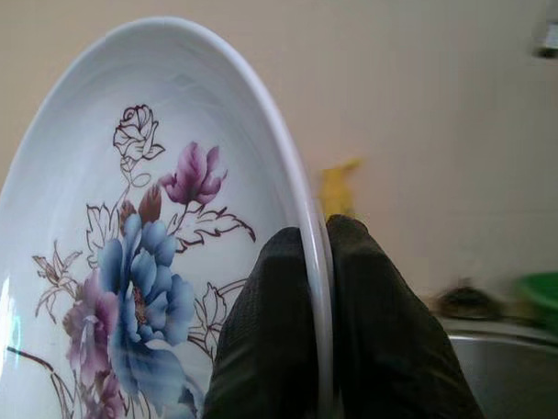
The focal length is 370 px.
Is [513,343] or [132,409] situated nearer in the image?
[132,409]

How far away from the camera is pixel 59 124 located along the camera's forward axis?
0.582 feet

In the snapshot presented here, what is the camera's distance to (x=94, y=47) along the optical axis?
0.490ft

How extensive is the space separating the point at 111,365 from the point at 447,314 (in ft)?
1.525

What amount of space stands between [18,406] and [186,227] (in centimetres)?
12.5

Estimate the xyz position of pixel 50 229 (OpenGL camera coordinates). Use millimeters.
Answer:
(-117, -10, -190)

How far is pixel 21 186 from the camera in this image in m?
0.188

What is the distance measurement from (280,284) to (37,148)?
6.75 inches

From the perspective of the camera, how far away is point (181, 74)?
133 millimetres

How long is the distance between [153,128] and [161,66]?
0.084 ft

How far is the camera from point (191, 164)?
0.136m

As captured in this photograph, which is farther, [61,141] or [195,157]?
[61,141]

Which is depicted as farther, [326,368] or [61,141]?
[61,141]

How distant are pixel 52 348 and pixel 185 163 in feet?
0.375

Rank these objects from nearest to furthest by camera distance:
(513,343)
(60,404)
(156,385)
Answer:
(156,385), (60,404), (513,343)

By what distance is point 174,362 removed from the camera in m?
0.125

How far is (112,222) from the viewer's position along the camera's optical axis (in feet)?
0.542

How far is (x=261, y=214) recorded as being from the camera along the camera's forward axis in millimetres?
113

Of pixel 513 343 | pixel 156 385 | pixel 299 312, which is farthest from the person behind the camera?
pixel 513 343

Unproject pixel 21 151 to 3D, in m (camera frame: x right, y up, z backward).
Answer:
(-0.126, 0.029, -0.182)

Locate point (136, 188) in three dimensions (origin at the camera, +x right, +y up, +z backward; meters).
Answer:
(-0.060, 0.009, -0.157)

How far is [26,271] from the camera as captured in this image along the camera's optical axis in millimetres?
190
